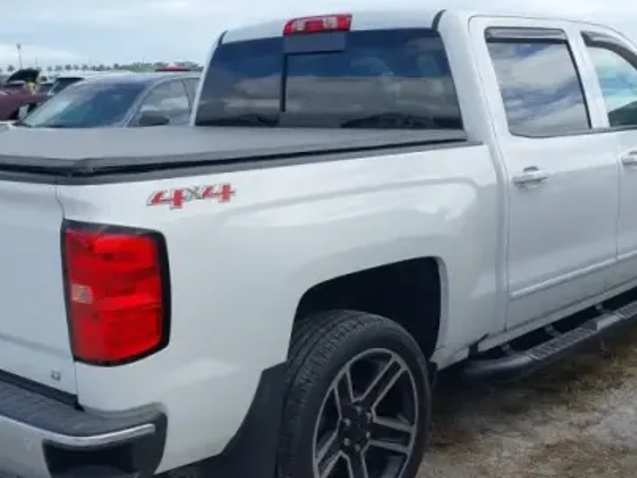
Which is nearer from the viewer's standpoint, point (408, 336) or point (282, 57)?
point (408, 336)

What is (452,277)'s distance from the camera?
3.67 metres

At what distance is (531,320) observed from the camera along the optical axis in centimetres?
426

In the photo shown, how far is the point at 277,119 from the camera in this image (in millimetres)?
4622

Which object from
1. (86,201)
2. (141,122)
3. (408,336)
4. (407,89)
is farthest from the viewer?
(141,122)

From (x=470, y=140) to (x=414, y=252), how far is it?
0.64m

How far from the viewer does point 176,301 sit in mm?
2668

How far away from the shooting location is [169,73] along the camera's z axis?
10091 millimetres

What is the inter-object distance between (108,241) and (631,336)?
413 centimetres

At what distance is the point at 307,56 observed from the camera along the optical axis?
4507 millimetres

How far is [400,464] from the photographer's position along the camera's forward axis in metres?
3.61

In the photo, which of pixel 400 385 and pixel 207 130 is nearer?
pixel 400 385

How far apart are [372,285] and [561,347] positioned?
1107 millimetres

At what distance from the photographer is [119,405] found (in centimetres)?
264

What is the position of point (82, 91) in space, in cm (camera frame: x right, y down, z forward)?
(-243, -153, 986)

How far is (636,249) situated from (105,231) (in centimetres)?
323

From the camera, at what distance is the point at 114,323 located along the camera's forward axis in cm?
258

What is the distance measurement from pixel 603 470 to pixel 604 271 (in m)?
1.05

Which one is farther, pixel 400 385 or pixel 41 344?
pixel 400 385

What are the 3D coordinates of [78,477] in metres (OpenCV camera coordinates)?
(-0.68, 0.67, 2.67)

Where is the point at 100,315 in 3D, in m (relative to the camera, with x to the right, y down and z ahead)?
(-0.59, 0.21, 2.57)

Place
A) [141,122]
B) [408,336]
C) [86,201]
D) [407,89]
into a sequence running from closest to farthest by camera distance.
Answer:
[86,201] → [408,336] → [407,89] → [141,122]

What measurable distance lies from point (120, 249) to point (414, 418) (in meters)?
1.54
